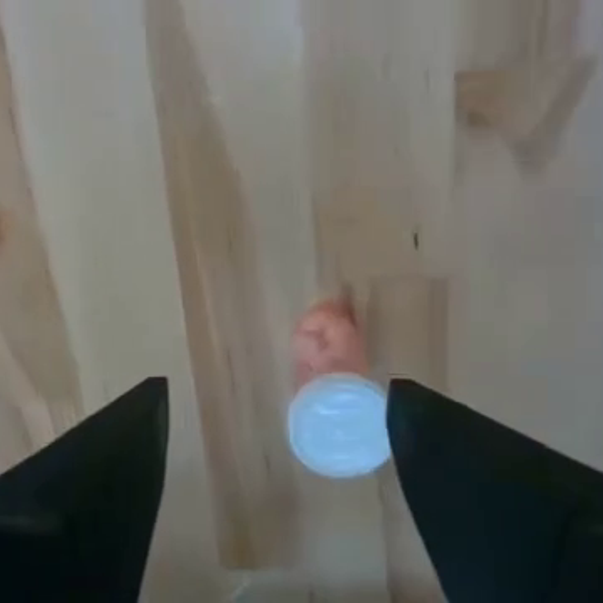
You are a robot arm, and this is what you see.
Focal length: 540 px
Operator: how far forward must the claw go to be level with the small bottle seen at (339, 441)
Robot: 2.2cm.
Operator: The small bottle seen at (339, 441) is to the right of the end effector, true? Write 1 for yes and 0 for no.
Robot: 1
